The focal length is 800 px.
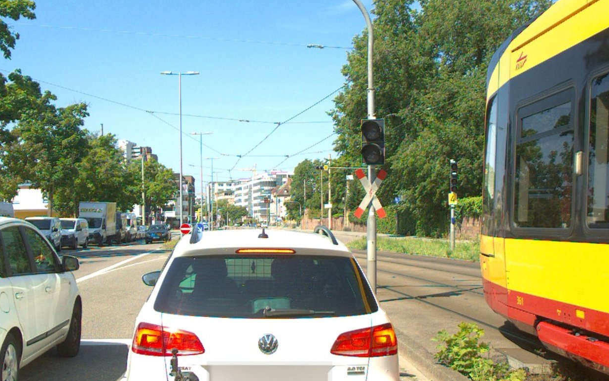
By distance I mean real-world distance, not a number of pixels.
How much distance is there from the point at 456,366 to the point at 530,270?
119 centimetres

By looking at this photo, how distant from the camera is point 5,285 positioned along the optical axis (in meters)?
6.29

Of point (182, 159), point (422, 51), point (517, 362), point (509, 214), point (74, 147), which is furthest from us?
point (422, 51)

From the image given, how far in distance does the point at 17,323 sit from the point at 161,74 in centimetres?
4337

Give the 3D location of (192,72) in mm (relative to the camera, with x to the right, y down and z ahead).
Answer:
(-6878, -6849, 48601)

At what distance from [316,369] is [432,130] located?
49368 mm

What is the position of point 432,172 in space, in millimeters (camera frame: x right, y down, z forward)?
(8272, -1100, 52510)

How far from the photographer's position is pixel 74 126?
54.9 meters

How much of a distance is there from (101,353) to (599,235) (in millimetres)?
5525

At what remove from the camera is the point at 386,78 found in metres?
57.4

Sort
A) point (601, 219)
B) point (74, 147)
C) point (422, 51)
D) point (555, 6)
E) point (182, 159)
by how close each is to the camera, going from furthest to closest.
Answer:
1. point (422, 51)
2. point (74, 147)
3. point (182, 159)
4. point (555, 6)
5. point (601, 219)

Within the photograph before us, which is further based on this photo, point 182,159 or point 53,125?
point 53,125

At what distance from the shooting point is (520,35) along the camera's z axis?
8.43 m

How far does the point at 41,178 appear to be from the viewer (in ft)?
177

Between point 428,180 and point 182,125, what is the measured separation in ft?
53.6

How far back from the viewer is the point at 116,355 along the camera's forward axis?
9085 millimetres

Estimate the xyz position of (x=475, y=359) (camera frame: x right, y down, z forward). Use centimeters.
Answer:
(163, 154, 771)

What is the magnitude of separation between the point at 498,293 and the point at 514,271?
24.0 inches

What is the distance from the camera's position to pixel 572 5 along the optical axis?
7182mm

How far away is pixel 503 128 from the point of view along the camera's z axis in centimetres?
886

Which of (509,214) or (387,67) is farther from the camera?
(387,67)

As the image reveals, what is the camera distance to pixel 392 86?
56300mm

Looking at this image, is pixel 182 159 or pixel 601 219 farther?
pixel 182 159
